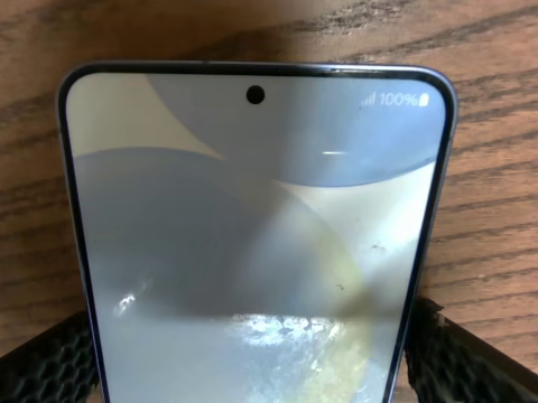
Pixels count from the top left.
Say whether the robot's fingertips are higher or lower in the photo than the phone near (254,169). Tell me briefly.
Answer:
The robot's fingertips are lower in the photo.
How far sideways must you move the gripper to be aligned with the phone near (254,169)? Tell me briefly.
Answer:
The lateral offset of the phone near (254,169) from the gripper fingertips is 0.4 centimeters right.
